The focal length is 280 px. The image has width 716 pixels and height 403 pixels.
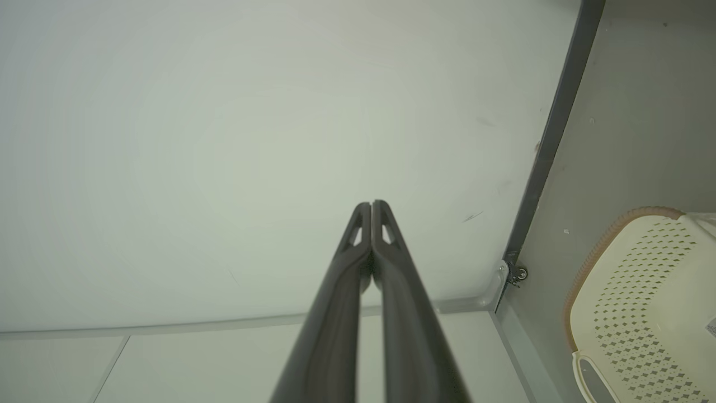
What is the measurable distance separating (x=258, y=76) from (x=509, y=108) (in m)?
0.492

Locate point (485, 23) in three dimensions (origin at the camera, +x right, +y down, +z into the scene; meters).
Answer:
(0.219, -0.301, 0.465)

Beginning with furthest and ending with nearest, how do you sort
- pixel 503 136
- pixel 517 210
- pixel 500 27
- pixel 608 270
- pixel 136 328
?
1. pixel 136 328
2. pixel 517 210
3. pixel 503 136
4. pixel 500 27
5. pixel 608 270

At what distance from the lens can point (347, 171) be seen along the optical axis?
61.9 cm

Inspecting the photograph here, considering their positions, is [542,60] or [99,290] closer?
[542,60]

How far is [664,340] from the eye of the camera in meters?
0.397

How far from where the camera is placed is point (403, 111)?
54.8cm

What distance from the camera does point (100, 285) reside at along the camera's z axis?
0.765 metres

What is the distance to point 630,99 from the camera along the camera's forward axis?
1.427 feet

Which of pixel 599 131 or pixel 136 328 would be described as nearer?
pixel 599 131

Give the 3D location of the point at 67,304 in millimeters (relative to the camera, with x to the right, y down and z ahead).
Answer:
(-894, 324, 809)

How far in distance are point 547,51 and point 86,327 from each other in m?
1.484

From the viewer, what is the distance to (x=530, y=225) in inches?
28.94

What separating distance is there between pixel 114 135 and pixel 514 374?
1091 mm

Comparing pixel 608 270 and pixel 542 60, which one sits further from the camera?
pixel 542 60

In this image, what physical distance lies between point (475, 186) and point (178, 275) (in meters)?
0.823

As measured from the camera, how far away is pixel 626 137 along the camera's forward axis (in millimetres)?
449

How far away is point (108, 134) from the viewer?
0.528 meters

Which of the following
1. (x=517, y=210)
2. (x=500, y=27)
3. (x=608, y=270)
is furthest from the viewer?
(x=517, y=210)

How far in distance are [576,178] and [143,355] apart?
48.00 inches

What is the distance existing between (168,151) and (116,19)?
234mm

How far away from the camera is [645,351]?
39.8 cm

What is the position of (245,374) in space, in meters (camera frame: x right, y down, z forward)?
(-0.303, 0.477, 0.743)
